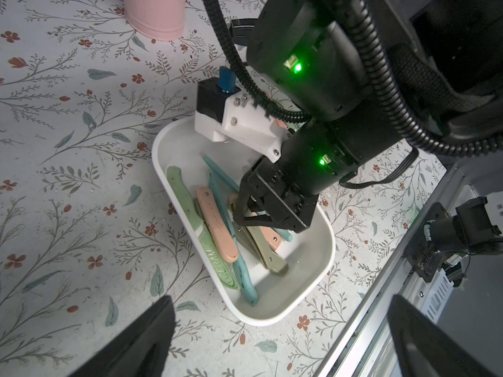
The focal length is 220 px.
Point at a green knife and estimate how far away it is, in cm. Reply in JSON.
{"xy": [173, 173], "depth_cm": 29.1}
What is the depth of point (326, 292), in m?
0.332
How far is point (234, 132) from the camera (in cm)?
19.6
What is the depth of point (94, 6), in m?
0.346
